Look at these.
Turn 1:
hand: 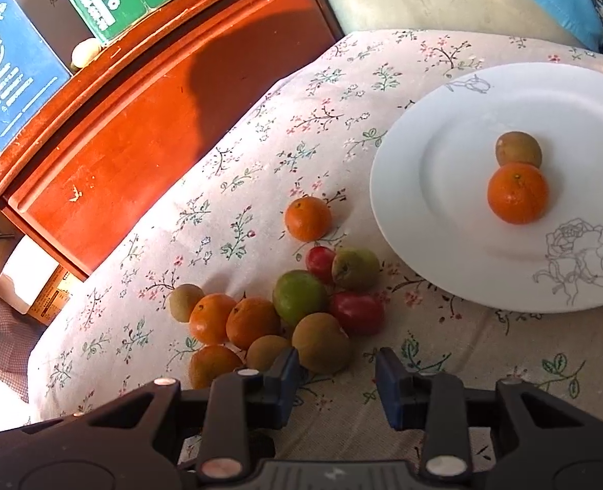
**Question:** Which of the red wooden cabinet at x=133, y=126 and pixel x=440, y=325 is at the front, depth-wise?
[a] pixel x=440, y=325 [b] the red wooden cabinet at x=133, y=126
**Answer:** a

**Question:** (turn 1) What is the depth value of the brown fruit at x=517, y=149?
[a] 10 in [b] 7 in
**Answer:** b

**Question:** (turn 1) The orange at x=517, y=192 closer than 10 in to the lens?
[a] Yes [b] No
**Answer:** a

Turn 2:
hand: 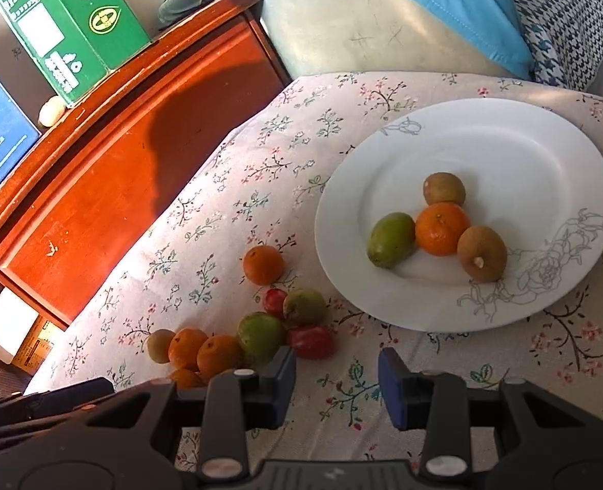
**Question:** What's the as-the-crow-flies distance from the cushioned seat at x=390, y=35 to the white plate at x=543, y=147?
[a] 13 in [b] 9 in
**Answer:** b

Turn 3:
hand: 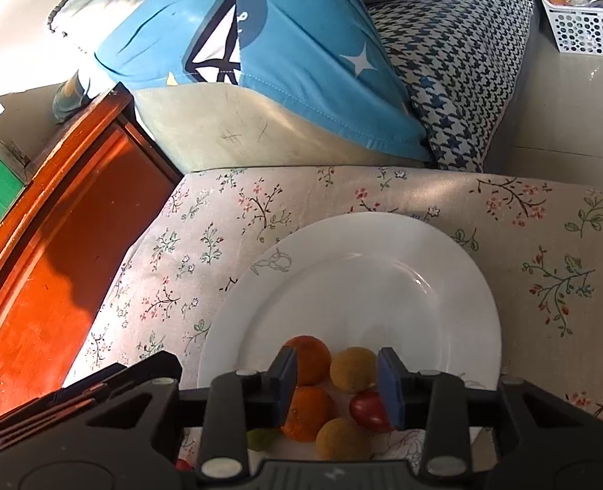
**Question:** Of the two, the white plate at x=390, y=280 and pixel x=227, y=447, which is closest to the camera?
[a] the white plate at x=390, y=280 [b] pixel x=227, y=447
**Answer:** b

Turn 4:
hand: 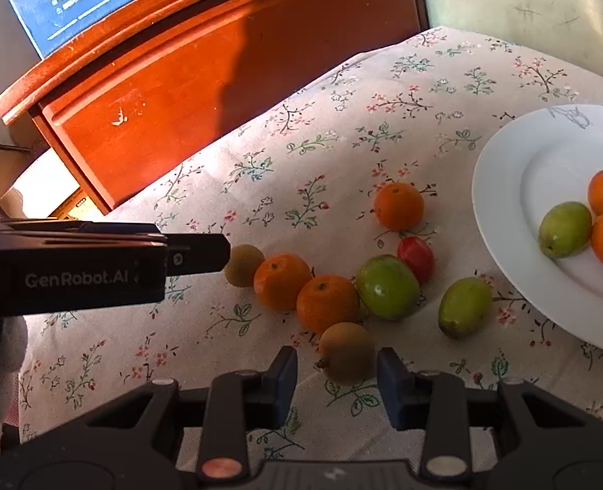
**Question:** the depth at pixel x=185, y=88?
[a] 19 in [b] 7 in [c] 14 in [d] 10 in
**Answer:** c

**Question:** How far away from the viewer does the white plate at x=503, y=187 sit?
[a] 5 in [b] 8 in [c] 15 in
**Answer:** b

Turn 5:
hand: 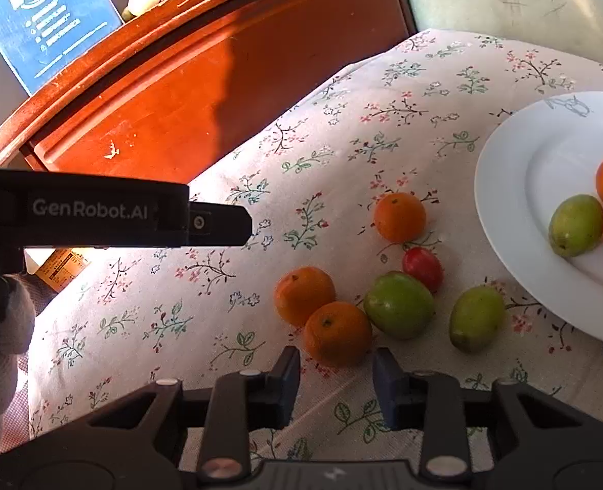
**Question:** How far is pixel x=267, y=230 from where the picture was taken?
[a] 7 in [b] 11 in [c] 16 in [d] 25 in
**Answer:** b

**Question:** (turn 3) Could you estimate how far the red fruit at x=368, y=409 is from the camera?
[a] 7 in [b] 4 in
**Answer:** a

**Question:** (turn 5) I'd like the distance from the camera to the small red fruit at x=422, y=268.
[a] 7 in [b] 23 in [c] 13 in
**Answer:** a

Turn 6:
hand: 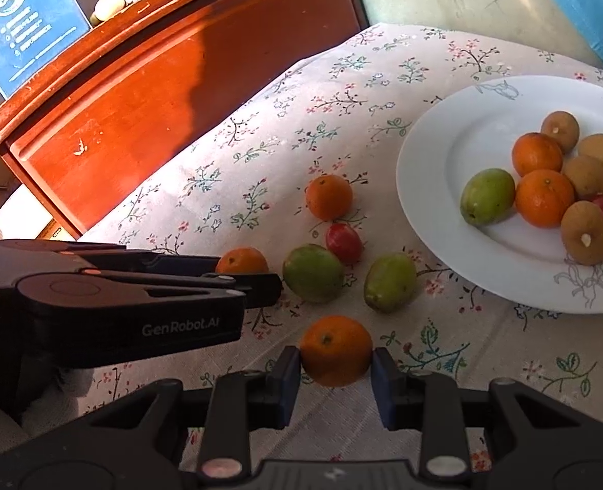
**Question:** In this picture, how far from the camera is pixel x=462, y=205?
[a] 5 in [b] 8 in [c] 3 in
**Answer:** b

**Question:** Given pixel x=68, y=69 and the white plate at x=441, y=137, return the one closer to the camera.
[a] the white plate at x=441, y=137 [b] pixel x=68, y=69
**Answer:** a

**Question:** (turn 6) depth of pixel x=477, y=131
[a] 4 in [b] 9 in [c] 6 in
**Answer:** b

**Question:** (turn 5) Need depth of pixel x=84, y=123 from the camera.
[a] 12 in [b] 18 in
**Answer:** a

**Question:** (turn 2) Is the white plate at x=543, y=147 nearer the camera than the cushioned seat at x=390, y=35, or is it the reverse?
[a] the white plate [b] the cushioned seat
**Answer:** a

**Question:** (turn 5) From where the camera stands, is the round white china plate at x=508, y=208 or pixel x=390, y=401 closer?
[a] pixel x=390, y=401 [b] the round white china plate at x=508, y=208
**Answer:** a

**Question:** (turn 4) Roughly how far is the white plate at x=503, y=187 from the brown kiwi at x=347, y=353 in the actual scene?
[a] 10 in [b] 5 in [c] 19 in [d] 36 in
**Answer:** b

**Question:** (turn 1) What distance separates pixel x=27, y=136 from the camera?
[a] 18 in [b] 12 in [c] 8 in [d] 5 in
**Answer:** b

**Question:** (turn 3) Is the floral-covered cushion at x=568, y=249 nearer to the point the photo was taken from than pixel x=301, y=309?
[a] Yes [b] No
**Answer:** a

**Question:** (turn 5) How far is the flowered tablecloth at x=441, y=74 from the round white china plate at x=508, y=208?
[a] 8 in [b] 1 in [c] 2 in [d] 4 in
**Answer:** a

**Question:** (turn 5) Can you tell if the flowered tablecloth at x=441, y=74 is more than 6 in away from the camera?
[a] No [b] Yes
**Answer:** b

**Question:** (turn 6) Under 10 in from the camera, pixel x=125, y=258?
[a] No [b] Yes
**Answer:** b

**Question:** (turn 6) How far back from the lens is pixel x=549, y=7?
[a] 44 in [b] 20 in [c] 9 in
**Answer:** c

